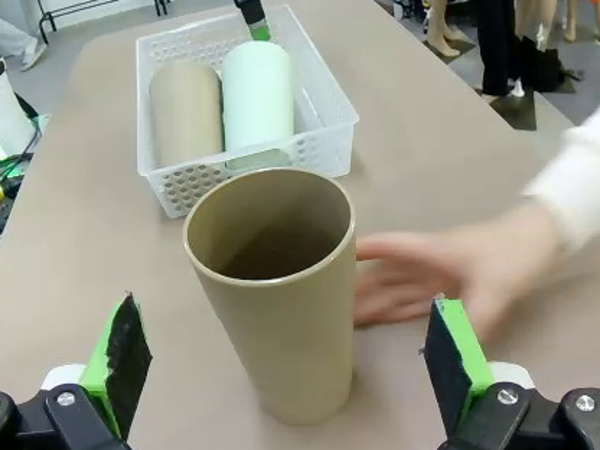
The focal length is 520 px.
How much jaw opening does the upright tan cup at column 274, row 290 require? about 7.3 cm
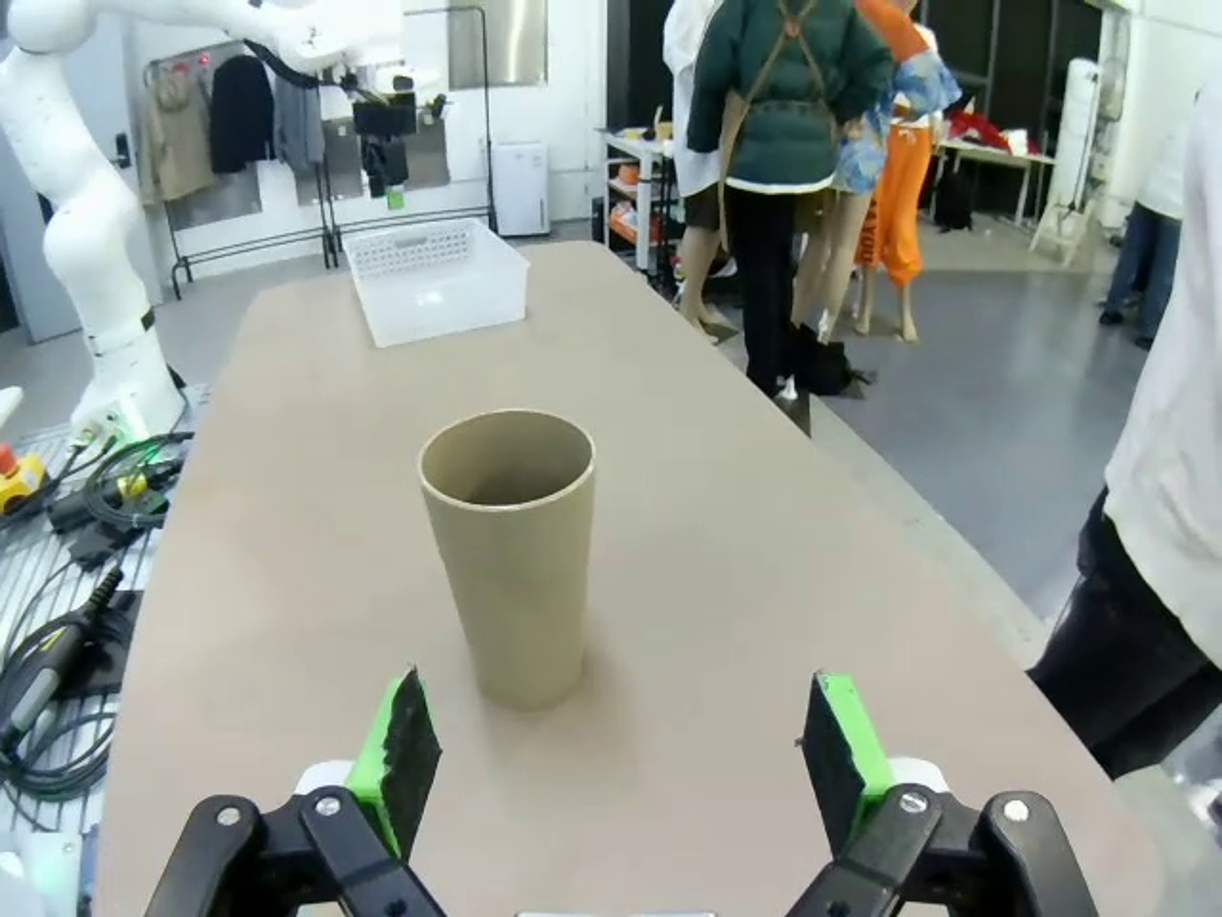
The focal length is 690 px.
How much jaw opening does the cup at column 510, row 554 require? about 7.2 cm
